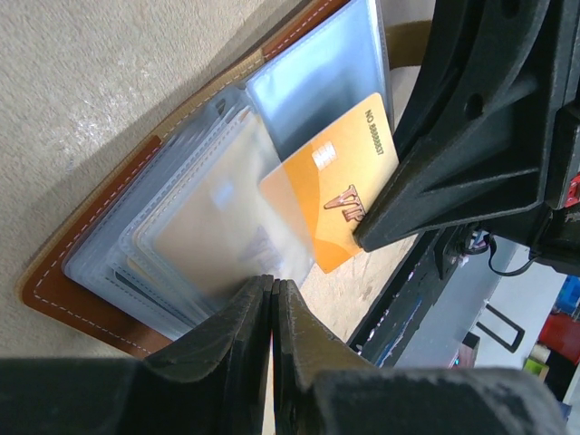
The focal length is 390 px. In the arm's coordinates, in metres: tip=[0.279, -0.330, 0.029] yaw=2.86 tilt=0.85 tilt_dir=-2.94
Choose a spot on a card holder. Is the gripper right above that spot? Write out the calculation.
Card holder: at (53, 294)
Going straight down, the gripper lands at: (227, 258)
Gap right in the image: about -0.065 m
Gap up in the image: about 0.023 m (measured in the arm's xy plane; from this camera angle, the point appears below the landing spot)
Image right, in the arm's axes = (cos(yaw), sin(yaw)) = (cos(2.86), sin(2.86)) = (-0.961, 0.278)
Image up, in the arm's axes = (-sin(yaw), cos(yaw)) = (-0.278, -0.961)
Move = gap right * image right + gap up * image up = -0.065 * (-0.961, 0.278) + 0.023 * (-0.278, -0.961) = (0.056, -0.040) m
New position = tip + move = (0.279, -0.330) + (0.056, -0.040) = (0.335, -0.370) m
Distance to move = sqrt(0.056^2 + (-0.040)^2) = 0.069 m
Lined up (within 0.02 m)? 0.069 >= 0.02, so no
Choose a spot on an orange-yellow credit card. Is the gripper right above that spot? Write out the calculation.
Orange-yellow credit card: at (339, 169)
Going straight down, the gripper lands at: (227, 258)
Gap right in the image: about 0.035 m
Gap up in the image: about 0.038 m
Image right, in the arm's axes = (cos(yaw), sin(yaw)) = (cos(2.86), sin(2.86)) = (-0.961, 0.278)
Image up, in the arm's axes = (-sin(yaw), cos(yaw)) = (-0.278, -0.961)
Move = gap right * image right + gap up * image up = 0.035 * (-0.961, 0.278) + 0.038 * (-0.278, -0.961) = (-0.044, -0.027) m
New position = tip + move = (0.279, -0.330) + (-0.044, -0.027) = (0.235, -0.357) m
Distance to move = sqrt((-0.044)^2 + (-0.027)^2) = 0.052 m
Lined up (within 0.02 m)? 0.052 >= 0.02, so no
